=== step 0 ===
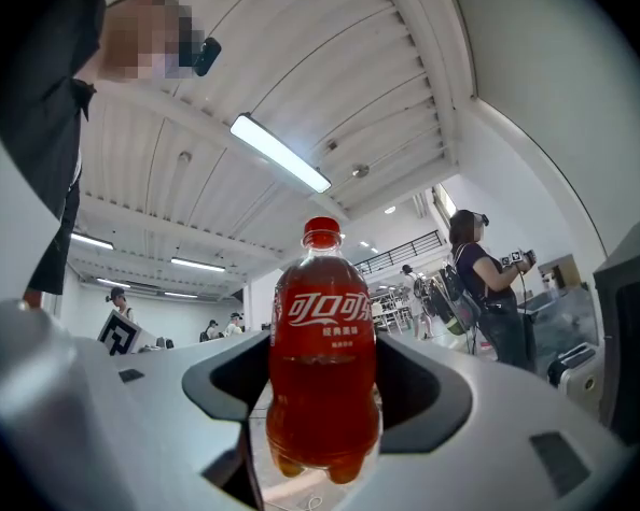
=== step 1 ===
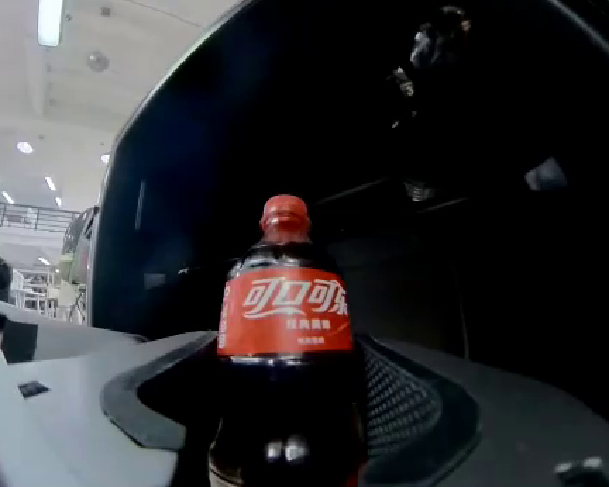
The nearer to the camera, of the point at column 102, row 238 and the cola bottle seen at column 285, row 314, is the cola bottle seen at column 285, row 314.
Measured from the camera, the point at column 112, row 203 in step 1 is 0.2 metres away.
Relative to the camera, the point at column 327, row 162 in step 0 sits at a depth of 1.9 metres.
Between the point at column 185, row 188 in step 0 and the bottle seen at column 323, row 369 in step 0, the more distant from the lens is the point at column 185, row 188 in step 0.
